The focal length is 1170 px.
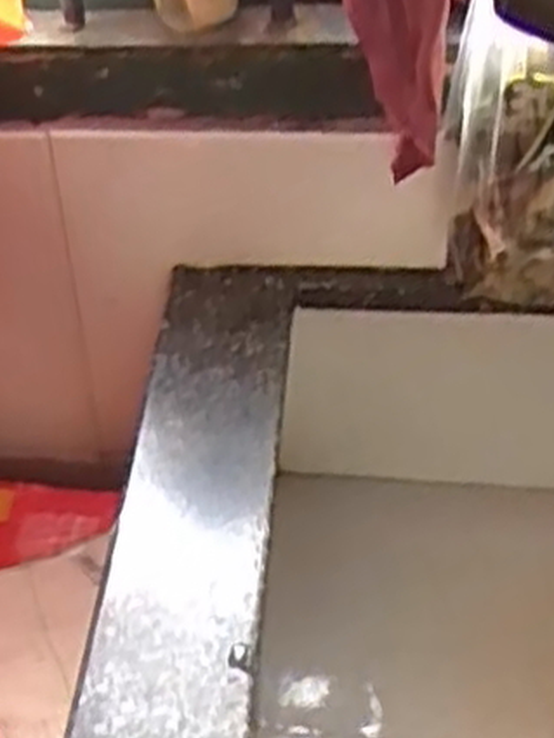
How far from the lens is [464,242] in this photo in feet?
1.989

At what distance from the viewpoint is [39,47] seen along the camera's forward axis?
0.662 meters

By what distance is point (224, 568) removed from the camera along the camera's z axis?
20.63 inches

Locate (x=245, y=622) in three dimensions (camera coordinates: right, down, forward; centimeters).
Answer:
(-1.4, 11.2, 50.7)

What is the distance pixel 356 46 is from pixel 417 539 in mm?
313

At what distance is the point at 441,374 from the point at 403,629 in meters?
0.161

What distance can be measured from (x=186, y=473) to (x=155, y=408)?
56 millimetres

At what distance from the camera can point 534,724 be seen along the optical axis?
2.200ft

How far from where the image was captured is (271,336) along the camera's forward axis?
662mm

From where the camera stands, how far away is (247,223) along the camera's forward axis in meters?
0.698

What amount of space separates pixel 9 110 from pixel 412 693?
41.8 cm

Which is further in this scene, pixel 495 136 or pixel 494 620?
pixel 494 620

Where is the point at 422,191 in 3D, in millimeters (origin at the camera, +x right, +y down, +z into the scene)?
(79, -96, 655)

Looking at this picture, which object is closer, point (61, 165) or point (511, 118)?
point (511, 118)

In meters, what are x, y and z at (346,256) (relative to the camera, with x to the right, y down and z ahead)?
(0.040, -0.065, 0.695)

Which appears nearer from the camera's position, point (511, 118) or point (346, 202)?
point (511, 118)

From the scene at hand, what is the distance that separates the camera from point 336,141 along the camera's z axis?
0.660m

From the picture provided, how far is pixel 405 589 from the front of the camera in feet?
2.396

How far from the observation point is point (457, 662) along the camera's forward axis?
69.9 cm

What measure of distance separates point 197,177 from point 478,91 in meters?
0.184

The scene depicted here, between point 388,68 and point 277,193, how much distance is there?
0.374 feet
